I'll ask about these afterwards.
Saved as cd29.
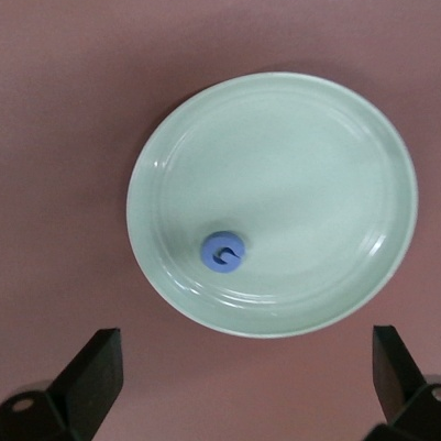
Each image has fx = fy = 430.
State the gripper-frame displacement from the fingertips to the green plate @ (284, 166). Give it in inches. Right 0.7 inches, up 2.1 inches and forward 5.6 inches
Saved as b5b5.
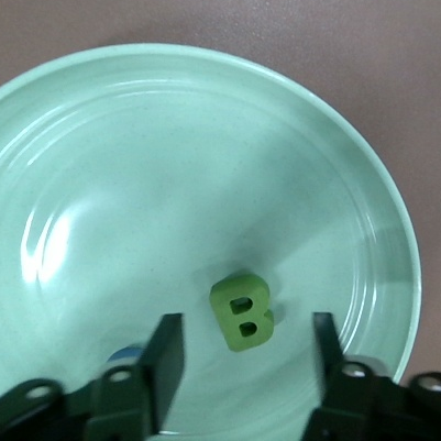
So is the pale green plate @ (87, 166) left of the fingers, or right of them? Left
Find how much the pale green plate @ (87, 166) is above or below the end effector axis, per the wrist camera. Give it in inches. Up 2.5 inches
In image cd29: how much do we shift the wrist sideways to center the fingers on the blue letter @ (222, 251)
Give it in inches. Left 1.0 inches
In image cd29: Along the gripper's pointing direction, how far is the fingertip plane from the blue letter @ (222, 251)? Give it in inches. ~5.9 inches
